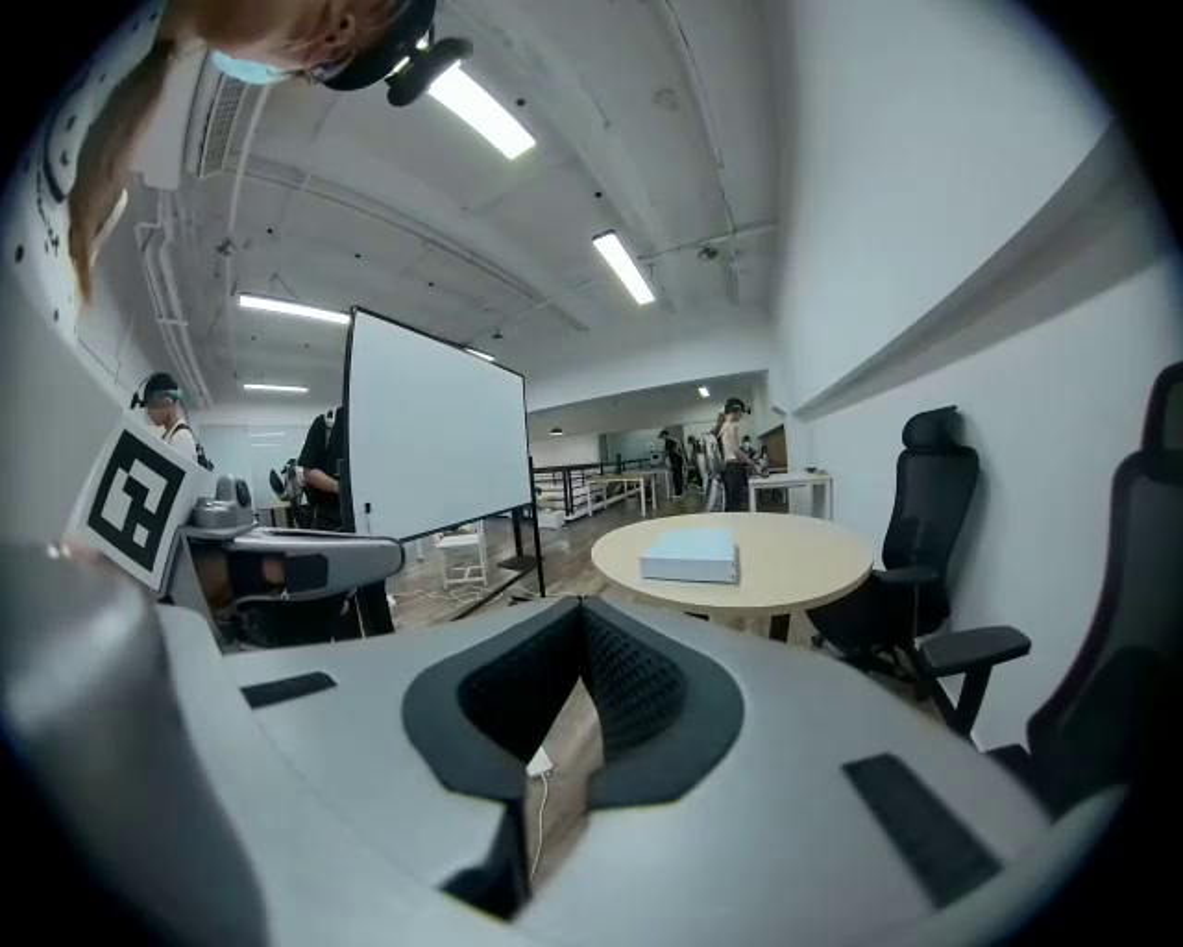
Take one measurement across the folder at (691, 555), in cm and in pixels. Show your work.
Physical size ≈ 25.0 cm
Edge pixels: (640, 555), (736, 555)
Size in pixels = 736 − 640 = 96 px
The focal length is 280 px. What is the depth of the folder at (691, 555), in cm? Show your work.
Depth = focal length × physical size / size in pixels = 280 × 25.0 / 96 = 72.9 cm
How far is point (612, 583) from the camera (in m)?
0.76
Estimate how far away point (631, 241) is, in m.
2.58
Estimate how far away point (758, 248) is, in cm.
217.2
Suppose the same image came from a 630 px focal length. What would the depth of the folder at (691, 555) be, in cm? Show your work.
Depth = focal length × physical size / size in pixels = 630 × 25.0 / 96 = 164.1 cm
